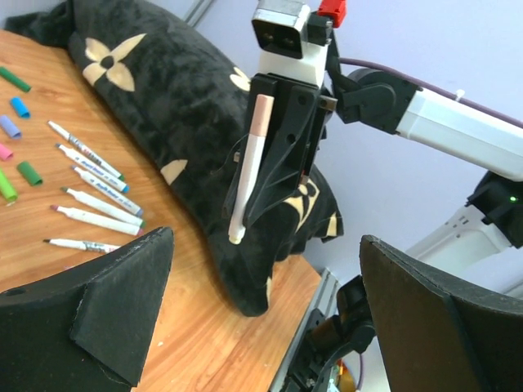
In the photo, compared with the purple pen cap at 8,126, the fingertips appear lower.
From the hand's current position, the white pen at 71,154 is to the left.
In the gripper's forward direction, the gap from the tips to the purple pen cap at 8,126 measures 23.0 centimeters.
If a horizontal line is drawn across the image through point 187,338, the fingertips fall above it.
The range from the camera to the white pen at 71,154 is 43.9 centimeters.
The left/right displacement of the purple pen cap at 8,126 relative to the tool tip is 32.4 centimeters to the left.
